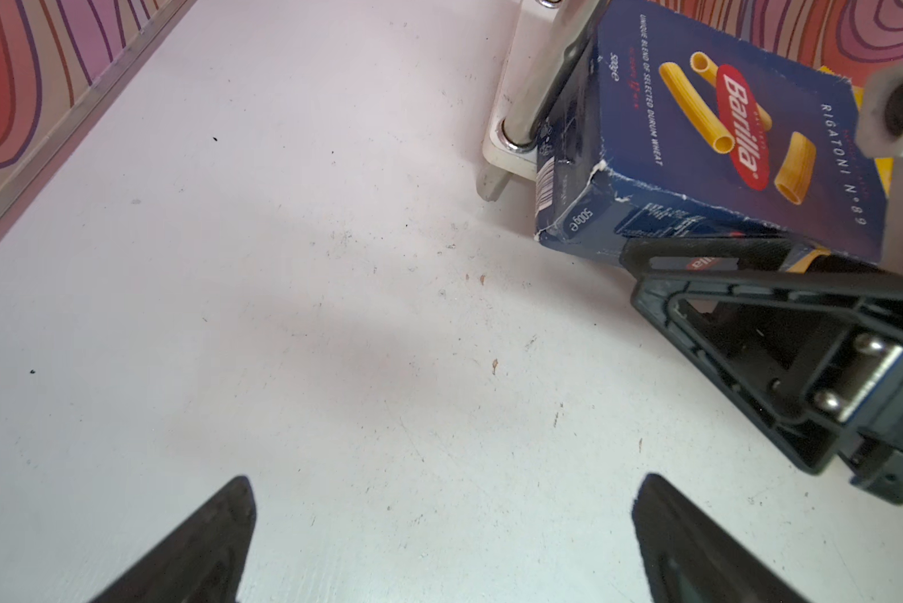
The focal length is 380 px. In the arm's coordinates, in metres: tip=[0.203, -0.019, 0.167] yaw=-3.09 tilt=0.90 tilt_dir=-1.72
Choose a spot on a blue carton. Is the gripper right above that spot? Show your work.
Blue carton: at (748, 162)
Where the gripper would land: (375, 479)
Offset right in the picture ≈ 0.182 m
Offset up in the picture ≈ 0.150 m
Picture right, in the arm's axes = (cos(yaw), sin(yaw)) = (cos(-3.09), sin(-3.09)) = (-0.999, -0.052)
Picture up, in the arm's axes = (-sin(yaw), cos(yaw)) = (0.052, -0.999)
Move = offset right × picture right + offset up × picture up = 0.182 × (-0.999, -0.052) + 0.150 × (0.052, -0.999) = (-0.174, -0.159) m
Target = tip + move = (0.203, -0.019) + (-0.174, -0.159) = (0.029, -0.178) m
Length of the move = √((-0.174)² + (-0.159)²) = 0.236 m
Lined up (within 0.02 m)? 0.236 ≥ 0.02, so no
